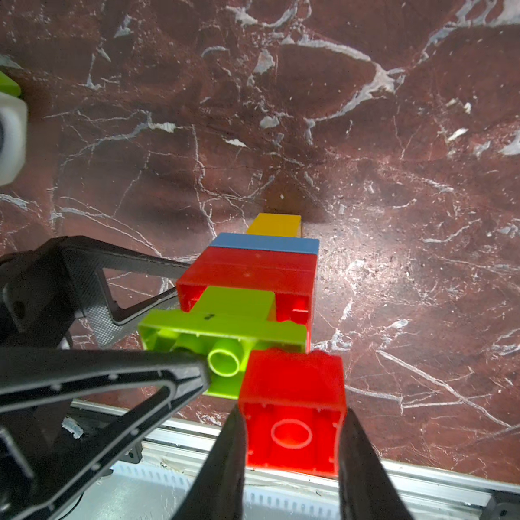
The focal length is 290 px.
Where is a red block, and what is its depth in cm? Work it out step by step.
Location: (292, 394)
Endpoints: (237, 403), (344, 416)
Size in the image = sqrt((344 - 237)^2 + (416 - 403)^2) = 108 px
Physical size: about 3.2 cm
Depth = focal length * physical size / size in the image = 290 * 3.2 / 108 = 8.6 cm
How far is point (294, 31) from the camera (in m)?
0.173
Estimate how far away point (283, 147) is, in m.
0.201
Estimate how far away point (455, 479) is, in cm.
31.5
